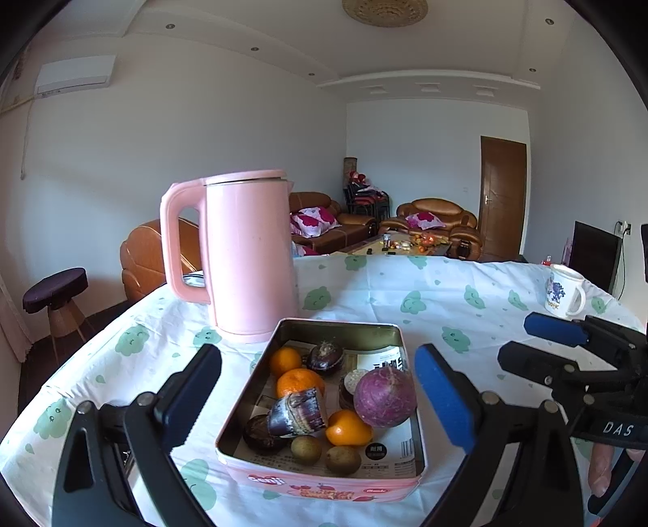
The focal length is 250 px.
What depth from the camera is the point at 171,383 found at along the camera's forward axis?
76 mm

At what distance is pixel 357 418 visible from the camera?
7.01 inches

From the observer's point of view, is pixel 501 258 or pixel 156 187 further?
pixel 501 258

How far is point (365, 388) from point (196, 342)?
0.258 m

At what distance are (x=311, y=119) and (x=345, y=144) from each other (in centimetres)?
116.3

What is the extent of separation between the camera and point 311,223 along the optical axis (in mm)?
2825

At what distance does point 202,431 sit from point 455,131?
478.0 cm

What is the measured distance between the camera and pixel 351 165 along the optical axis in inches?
176.15

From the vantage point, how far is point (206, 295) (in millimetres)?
324

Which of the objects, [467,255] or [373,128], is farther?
[373,128]

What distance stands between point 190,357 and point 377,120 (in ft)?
16.294

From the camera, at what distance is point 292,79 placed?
288.5 cm

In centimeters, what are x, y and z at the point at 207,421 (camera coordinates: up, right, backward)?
(-14.4, -10.9, -19.9)

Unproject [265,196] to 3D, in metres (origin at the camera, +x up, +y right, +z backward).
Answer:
(0.098, -0.064, -0.287)

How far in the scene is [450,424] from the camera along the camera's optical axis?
7.1 centimetres

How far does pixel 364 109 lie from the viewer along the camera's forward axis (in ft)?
13.094

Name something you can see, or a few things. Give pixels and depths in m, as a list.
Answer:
- oranges [299, 381]: 0.216 m
- pink tin [324, 482]: 0.118 m
- purple fruit [384, 397]: 0.160 m

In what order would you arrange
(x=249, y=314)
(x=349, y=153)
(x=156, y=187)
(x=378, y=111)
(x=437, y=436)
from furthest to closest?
(x=349, y=153), (x=378, y=111), (x=156, y=187), (x=249, y=314), (x=437, y=436)
